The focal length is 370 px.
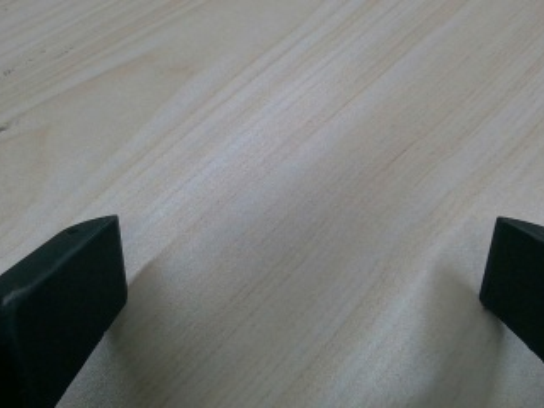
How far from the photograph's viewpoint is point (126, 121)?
0.411 feet

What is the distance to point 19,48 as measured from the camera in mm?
140

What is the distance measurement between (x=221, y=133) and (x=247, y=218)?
3.2cm

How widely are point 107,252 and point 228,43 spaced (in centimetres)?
9.8

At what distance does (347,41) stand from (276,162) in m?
0.062

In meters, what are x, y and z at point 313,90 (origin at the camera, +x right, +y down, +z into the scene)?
(0.015, -0.040, 0.132)

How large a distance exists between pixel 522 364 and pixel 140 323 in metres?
0.099

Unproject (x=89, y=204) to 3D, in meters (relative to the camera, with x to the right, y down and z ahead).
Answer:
(-0.055, 0.000, 0.111)

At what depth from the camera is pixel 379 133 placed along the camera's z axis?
0.124m

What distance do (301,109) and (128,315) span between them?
0.085m

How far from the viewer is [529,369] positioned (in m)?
0.092

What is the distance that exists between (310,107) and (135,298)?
8.3 centimetres

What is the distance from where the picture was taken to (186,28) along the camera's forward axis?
145mm

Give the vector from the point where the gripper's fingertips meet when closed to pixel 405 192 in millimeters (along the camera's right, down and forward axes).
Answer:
(32, -11, 1)

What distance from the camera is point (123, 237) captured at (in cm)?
10.7

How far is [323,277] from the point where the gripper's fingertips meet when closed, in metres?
0.018

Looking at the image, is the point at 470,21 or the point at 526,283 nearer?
the point at 526,283

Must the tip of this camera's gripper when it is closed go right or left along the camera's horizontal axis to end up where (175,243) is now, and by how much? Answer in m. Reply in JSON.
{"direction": "left", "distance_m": 0.037}

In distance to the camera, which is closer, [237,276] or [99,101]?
[237,276]

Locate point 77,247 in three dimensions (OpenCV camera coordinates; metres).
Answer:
(-0.037, 0.008, 0.069)

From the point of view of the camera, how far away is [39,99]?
12.9 centimetres

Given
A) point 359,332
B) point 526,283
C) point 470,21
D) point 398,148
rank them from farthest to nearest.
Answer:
point 470,21 → point 398,148 → point 359,332 → point 526,283

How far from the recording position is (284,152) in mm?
120

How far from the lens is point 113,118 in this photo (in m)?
0.126

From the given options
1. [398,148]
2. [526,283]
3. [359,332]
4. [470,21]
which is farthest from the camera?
[470,21]

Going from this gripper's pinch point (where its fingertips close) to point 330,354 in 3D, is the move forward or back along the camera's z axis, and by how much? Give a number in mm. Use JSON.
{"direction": "back", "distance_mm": 20}

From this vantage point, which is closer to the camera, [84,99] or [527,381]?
[527,381]
